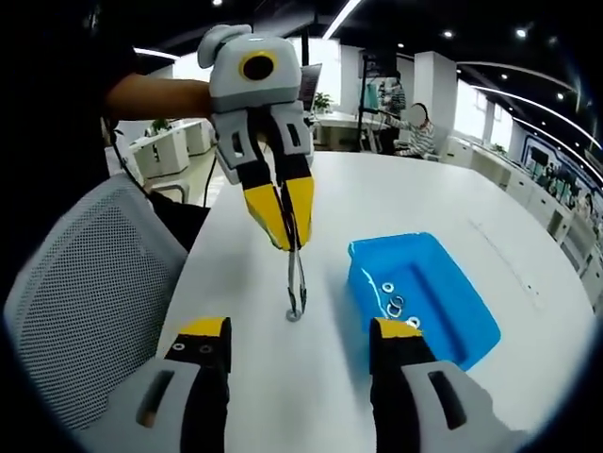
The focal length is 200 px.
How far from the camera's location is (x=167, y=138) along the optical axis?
2.36 metres

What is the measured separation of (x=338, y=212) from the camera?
357 millimetres

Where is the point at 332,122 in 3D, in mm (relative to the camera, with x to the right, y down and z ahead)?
(315, -1170, 1914)

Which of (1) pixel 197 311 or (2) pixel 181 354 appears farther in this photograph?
(1) pixel 197 311

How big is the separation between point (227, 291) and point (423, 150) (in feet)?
7.28

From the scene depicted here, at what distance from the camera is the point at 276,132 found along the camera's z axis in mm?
151

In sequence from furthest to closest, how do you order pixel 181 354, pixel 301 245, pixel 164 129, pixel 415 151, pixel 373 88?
pixel 164 129
pixel 415 151
pixel 373 88
pixel 301 245
pixel 181 354

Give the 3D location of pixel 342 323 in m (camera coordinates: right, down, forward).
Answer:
(0.041, 0.095, 0.187)

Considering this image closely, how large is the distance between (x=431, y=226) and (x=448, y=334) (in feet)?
0.76

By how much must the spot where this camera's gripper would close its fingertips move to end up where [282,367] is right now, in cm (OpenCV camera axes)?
(-2.3, 6.1, 2.3)

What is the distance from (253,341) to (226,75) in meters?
0.23

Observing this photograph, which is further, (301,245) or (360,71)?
(360,71)

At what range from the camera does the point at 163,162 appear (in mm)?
2588

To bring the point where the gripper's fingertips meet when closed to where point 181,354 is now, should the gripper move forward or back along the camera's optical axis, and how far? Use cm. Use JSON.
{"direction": "back", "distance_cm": 6.4}

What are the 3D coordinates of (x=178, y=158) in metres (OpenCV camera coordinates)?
(-2.028, -1.184, 2.641)

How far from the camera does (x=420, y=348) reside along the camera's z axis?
6.5 centimetres

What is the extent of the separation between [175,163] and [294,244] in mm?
3440

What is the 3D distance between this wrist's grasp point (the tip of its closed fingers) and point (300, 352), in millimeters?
63

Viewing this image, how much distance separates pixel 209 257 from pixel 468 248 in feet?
1.44

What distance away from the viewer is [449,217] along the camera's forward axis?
0.36m

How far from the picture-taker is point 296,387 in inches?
5.24

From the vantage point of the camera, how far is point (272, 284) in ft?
0.75

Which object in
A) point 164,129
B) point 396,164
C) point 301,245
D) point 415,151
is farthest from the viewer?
point 164,129

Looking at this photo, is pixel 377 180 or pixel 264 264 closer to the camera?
pixel 264 264

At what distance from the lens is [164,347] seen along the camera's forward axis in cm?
14.5

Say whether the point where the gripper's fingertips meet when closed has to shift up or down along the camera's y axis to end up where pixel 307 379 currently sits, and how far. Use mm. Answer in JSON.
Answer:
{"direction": "down", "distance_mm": 69}

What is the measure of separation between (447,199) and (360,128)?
1.56 m
